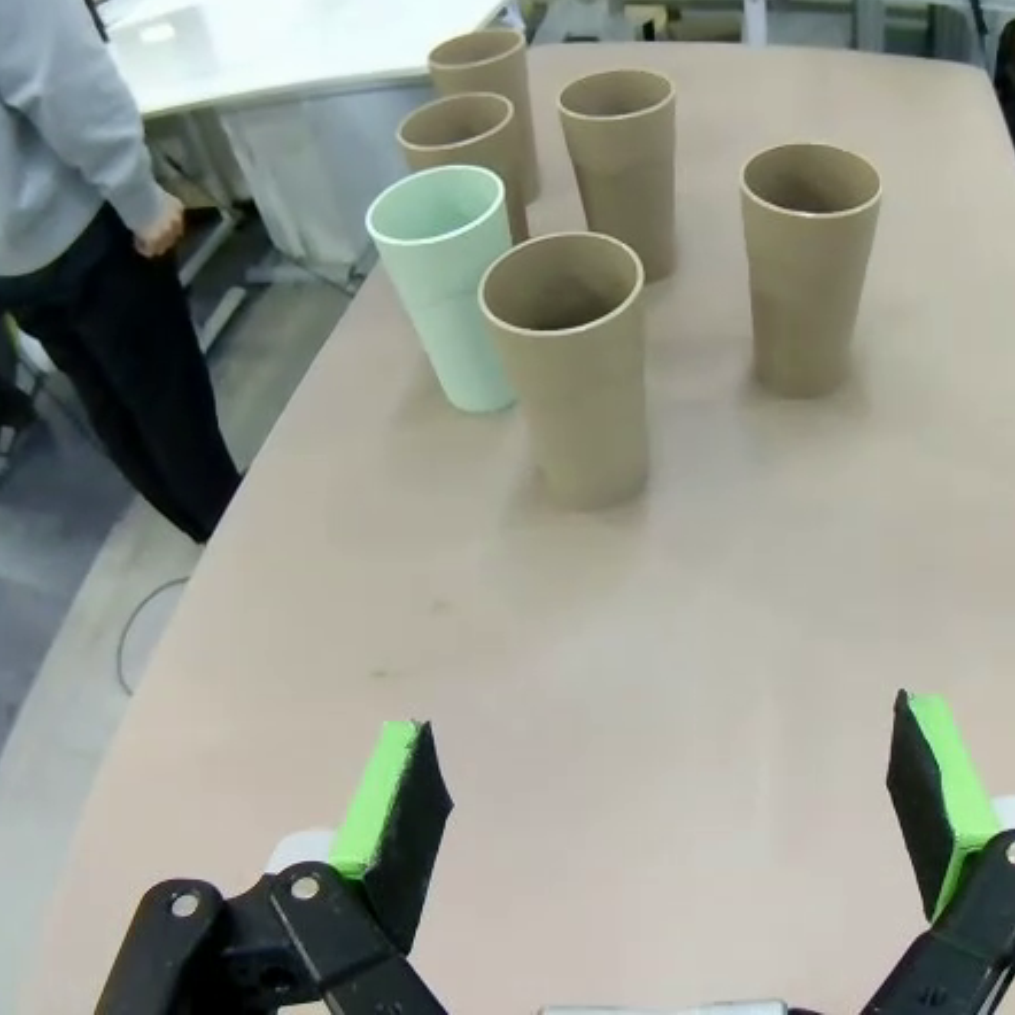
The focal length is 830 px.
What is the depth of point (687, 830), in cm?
39.8
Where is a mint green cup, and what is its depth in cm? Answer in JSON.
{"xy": [435, 258], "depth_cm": 48.1}
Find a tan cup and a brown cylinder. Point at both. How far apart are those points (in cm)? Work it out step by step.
Tan cup: pixel (811, 297), depth: about 49.2 cm
Brown cylinder: pixel (623, 182), depth: about 58.5 cm
Gap across the image: about 15.4 cm
Depth gap = 58.5 - 49.2 = 9.3 cm
Total distance = sqrt(gap across the image^2 + depth gap^2) = sqrt(15.4^2 + 9.3^2) = 18.0 cm
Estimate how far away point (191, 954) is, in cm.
7.6
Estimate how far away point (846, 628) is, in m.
0.458
